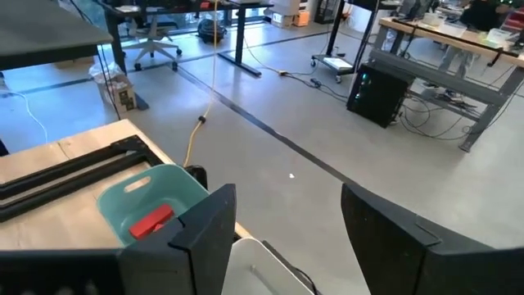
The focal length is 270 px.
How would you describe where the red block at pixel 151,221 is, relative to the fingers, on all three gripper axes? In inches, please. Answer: left by 8.5 inches, down by 9.1 inches and forward by 11.7 inches
